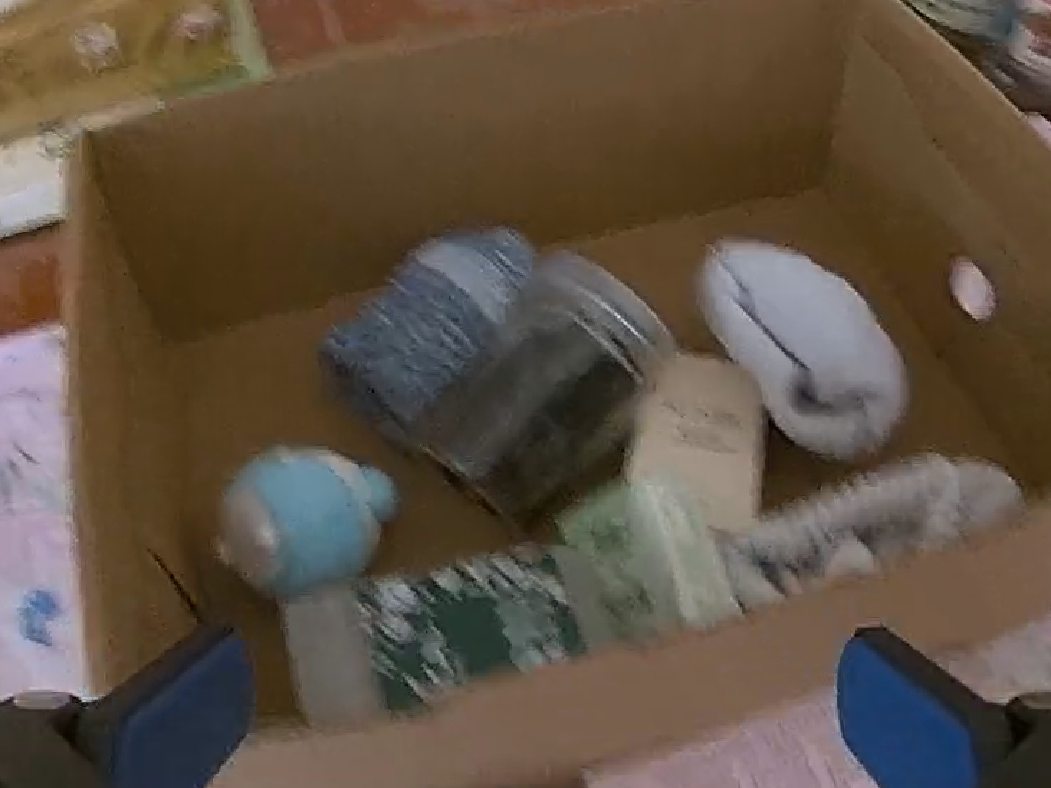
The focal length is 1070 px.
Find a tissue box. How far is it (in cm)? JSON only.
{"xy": [99, 26], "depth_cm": 43.2}
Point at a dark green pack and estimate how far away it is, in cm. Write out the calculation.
Position in the image: (473, 630)
Endpoints: (297, 672), (586, 584)
Apparent size = √((586 − 297)² + (672 − 584)²) = 302 px
Real size ≈ 8.0 cm
Depth = focal length × real size / apparent size = 1070 × 8.0 / 302 = 28.3 cm
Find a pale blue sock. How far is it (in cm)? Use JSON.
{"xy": [811, 342], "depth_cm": 32.1}
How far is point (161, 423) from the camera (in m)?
0.346
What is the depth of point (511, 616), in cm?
27.8
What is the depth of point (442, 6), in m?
0.558
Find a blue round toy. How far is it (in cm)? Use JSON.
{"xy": [301, 522], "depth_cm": 29.6}
